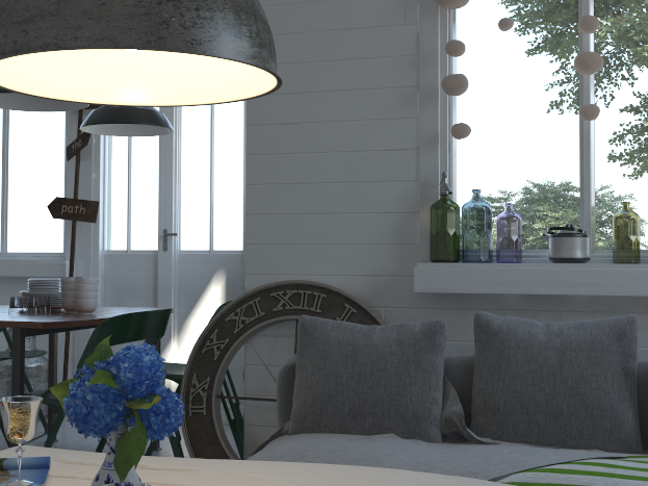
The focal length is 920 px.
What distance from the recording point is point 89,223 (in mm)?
7395

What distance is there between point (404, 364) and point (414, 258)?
760 millimetres

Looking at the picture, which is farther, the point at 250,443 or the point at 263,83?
the point at 250,443

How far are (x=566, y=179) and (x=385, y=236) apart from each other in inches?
33.7

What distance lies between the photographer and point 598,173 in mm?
4193

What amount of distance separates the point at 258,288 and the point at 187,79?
7.94 feet

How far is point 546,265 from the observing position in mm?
4029

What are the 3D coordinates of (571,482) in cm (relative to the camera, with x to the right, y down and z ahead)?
(78, 76, 298)

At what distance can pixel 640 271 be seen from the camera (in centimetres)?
392

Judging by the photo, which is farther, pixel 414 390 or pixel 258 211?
pixel 258 211

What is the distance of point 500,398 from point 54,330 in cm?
237

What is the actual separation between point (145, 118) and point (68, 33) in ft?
15.3

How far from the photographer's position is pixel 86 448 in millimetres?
5964

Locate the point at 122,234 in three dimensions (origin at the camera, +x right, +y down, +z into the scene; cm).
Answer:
(-164, -7, 740)

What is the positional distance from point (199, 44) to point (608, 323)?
8.44 feet

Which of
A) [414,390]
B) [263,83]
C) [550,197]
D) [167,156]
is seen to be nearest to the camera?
[263,83]

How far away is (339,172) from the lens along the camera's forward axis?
444 centimetres

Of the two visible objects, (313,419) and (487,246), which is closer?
(313,419)

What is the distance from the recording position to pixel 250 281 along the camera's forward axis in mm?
4547

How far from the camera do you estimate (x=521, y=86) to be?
4288mm

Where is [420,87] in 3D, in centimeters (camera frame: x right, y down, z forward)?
(45, -72, 433)

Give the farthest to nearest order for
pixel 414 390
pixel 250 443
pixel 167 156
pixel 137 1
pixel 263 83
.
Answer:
pixel 167 156 → pixel 250 443 → pixel 414 390 → pixel 263 83 → pixel 137 1

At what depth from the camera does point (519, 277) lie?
4048 millimetres
